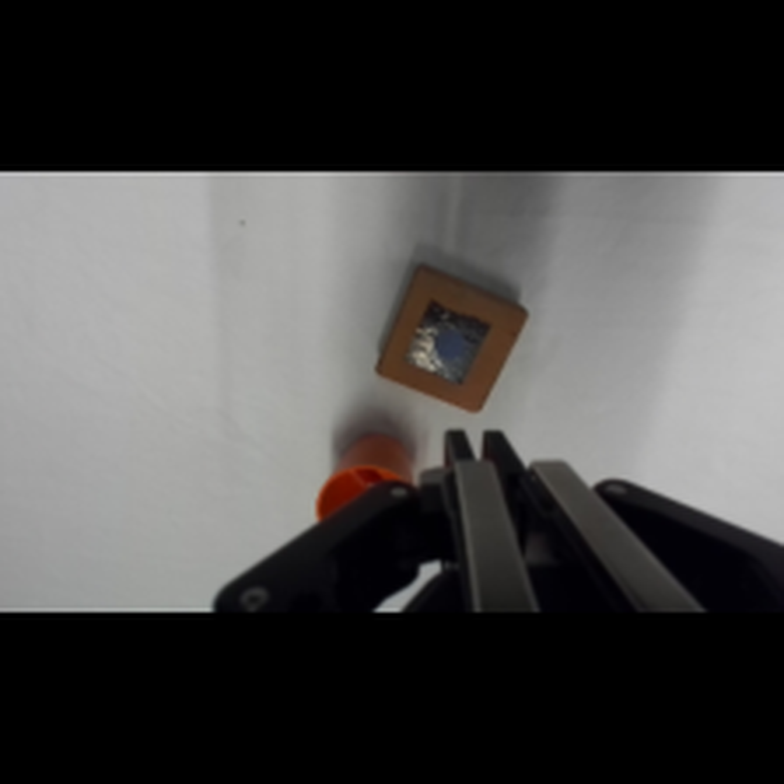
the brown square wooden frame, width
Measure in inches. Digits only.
3.5
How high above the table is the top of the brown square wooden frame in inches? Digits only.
1.4
